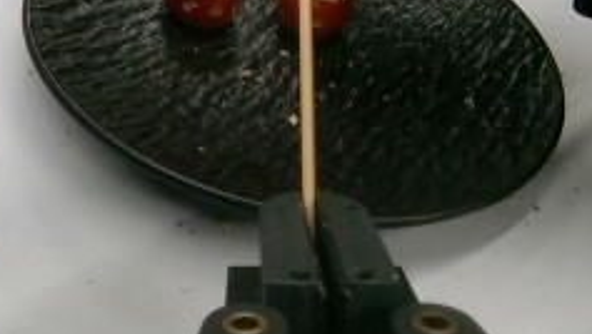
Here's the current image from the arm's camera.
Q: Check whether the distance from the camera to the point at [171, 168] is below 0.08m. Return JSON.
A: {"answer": false}
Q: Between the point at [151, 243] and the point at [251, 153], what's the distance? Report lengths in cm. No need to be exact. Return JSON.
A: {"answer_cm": 4}
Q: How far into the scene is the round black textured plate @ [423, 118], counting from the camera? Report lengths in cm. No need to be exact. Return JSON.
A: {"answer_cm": 21}
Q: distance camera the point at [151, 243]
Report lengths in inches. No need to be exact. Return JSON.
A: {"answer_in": 6}
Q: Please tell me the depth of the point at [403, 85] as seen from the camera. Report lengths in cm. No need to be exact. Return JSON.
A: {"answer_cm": 22}
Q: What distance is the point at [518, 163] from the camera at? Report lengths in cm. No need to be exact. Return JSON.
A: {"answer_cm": 19}
